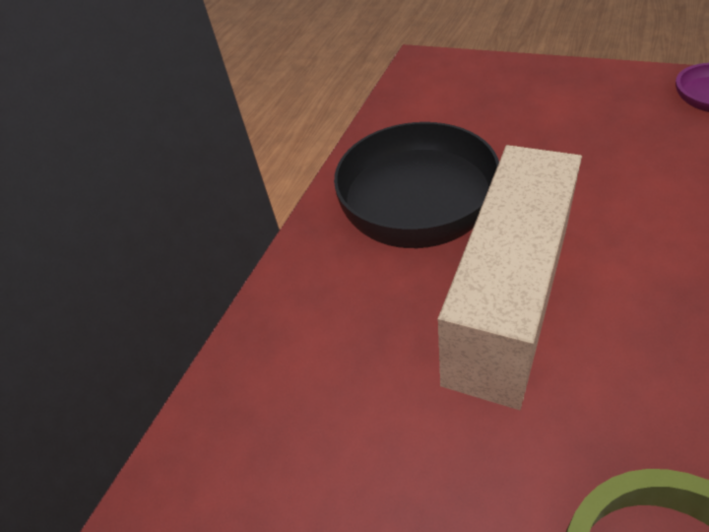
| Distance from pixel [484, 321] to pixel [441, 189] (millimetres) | 175 mm |
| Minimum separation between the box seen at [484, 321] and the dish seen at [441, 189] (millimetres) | 6 mm |
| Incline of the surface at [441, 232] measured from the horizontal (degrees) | 86° |
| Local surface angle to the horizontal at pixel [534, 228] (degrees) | 0° |
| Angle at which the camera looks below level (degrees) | 48° |
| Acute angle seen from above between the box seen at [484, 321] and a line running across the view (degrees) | 67° |
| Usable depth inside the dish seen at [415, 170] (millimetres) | 22 mm |
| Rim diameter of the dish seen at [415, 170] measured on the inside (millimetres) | 113 mm |
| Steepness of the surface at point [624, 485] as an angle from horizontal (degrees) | 0° |
